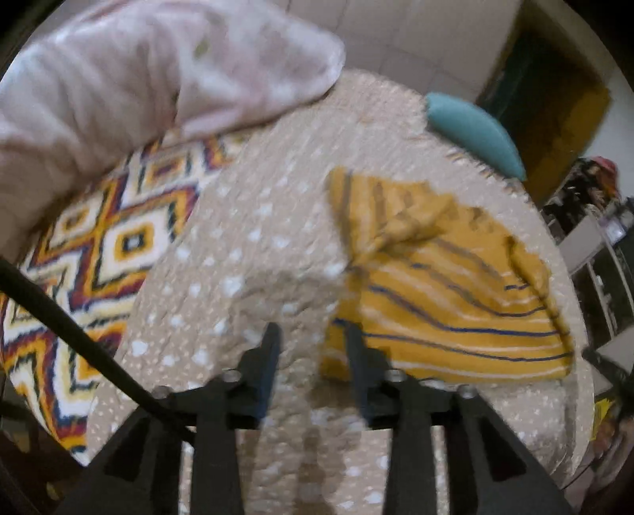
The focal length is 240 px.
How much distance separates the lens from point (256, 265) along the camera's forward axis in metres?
0.208

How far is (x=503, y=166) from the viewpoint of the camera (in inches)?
22.68

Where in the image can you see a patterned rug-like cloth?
(90, 253)

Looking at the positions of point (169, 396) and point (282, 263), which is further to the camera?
point (282, 263)

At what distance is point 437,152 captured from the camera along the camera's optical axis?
50.9 cm

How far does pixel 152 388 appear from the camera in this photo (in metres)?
0.124

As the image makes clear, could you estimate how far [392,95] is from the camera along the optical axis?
0.805 metres

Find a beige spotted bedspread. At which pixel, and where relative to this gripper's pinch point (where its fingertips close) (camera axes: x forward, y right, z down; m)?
(238, 246), offset (0.084, -0.068, -0.052)

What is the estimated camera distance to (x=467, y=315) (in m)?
0.215

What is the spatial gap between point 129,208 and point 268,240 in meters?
0.173

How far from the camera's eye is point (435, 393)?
6.8 centimetres

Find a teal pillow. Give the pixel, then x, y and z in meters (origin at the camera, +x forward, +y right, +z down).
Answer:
[472,130], at (0.556, 0.494, -0.422)

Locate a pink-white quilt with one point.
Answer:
(139, 87)

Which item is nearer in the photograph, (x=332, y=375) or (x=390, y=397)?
(x=390, y=397)

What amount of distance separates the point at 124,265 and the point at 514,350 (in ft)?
1.344

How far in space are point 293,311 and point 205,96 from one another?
0.317 m

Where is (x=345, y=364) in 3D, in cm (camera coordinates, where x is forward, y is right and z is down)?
(15.4, 2.1, 6.6)

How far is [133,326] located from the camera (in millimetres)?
145

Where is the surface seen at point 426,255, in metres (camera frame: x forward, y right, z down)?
(0.210, 0.105, -0.010)

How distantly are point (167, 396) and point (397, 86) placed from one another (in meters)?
1.408

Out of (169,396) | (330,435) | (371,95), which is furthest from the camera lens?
(371,95)
